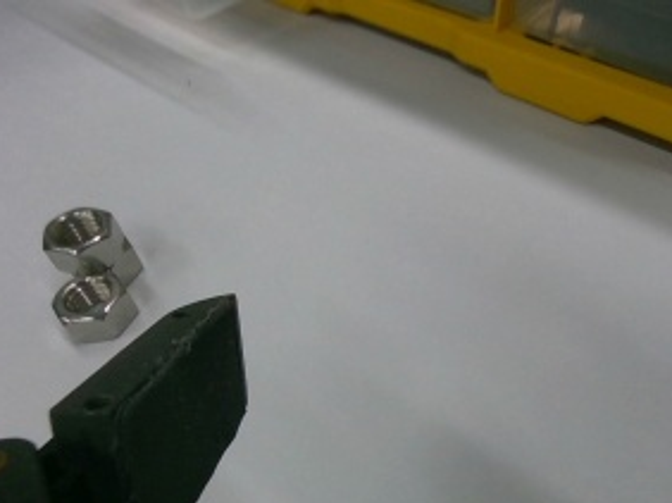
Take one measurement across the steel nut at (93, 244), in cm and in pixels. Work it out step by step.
Actual size: about 2.1 cm
Edge pixels: (88, 273), (100, 209)
Size in the image = sqrt((100 - 88)^2 + (273 - 209)^2) = 65 px
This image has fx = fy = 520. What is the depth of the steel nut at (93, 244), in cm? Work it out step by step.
Distance = focal length * actual size / size in the image = 520 * 2.1 / 65 = 16.8 cm
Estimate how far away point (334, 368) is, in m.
0.164
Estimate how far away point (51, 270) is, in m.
0.188
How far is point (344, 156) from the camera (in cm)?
23.2
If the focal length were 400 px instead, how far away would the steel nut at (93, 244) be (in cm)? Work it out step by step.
Distance = focal length * actual size / size in the image = 400 * 2.1 / 65 = 12.9 cm
